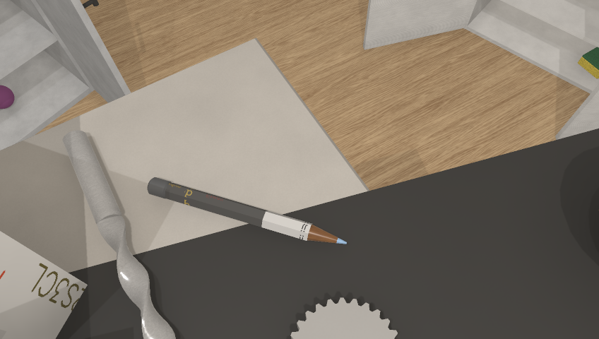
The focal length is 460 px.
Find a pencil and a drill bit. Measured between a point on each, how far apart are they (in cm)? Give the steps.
Pencil: pixel (239, 211), depth ~ 21.8 cm
Drill bit: pixel (114, 232), depth ~ 21.4 cm
Offset in the image plane ~ 5.8 cm
Depth offset = 21.8 - 21.4 = 0.4 cm
Distance = sqrt(offset in the image plane**2 + depth offset**2) = sqrt(5.8**2 + 0.4**2) = 5.8 cm
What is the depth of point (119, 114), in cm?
25.8
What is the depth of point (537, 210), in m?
0.22
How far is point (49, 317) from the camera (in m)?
0.19
